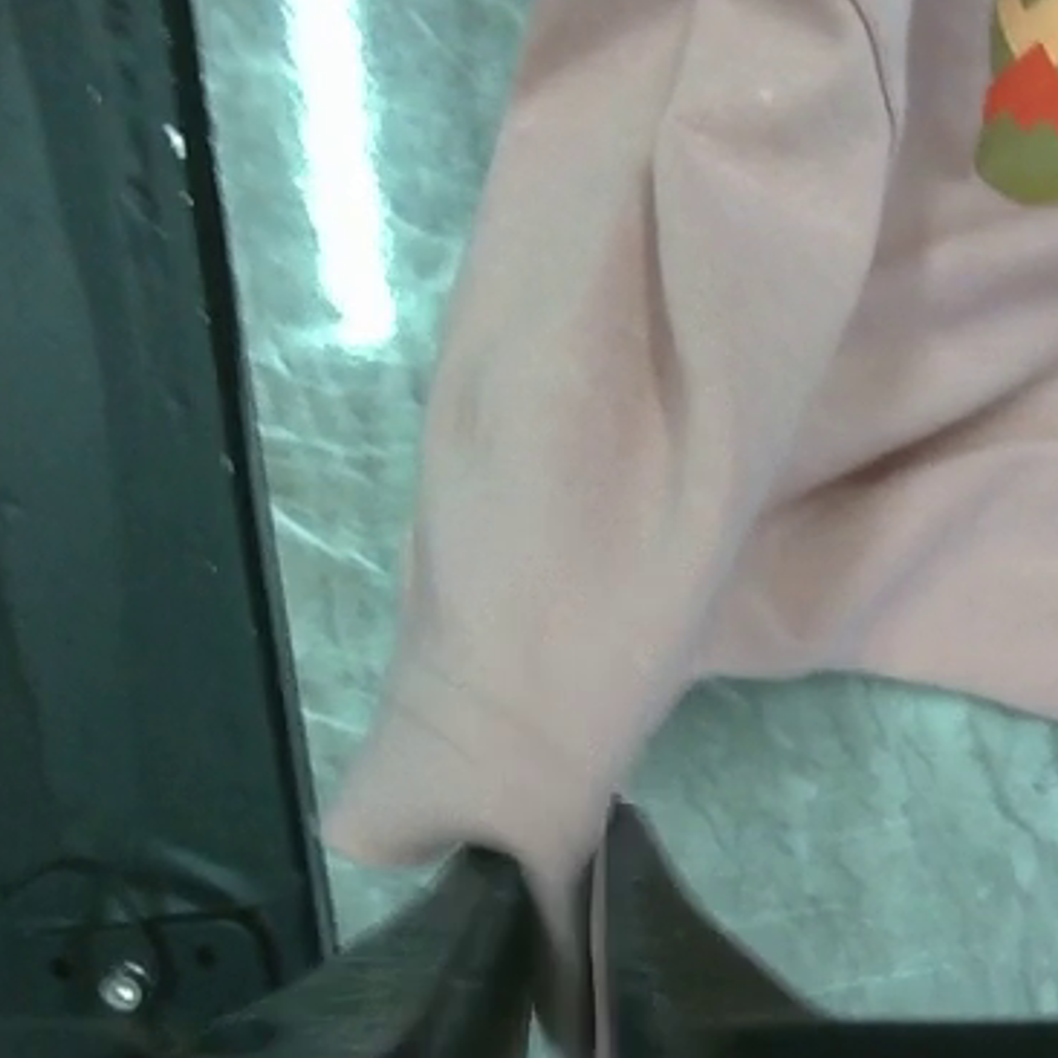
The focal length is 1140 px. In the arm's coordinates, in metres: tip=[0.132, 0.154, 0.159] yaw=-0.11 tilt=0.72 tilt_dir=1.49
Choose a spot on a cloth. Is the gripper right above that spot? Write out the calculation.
Cloth: pixel (1033, 357)
Going straight down, the gripper lands at: (568, 826)
Offset right in the picture: about 0.103 m
Offset up in the picture: about 0.079 m
Picture right, in the arm's axes = (cos(yaw), sin(yaw)) = (cos(-0.11), sin(-0.11)) = (0.994, -0.110)
Picture up, in the arm's axes = (-sin(yaw), cos(yaw)) = (0.110, 0.994)
Move = offset right * picture right + offset up * picture up = 0.103 * (0.994, -0.110) + 0.079 * (0.110, 0.994) = (0.111, 0.067) m
Goal = tip + move = (0.132, 0.154) + (0.111, 0.067) = (0.243, 0.221) m
Distance to move = sqrt(0.111^2 + 0.067^2) = 0.130 m
Lined up (within 0.02 m)? 0.130 >= 0.02, so no
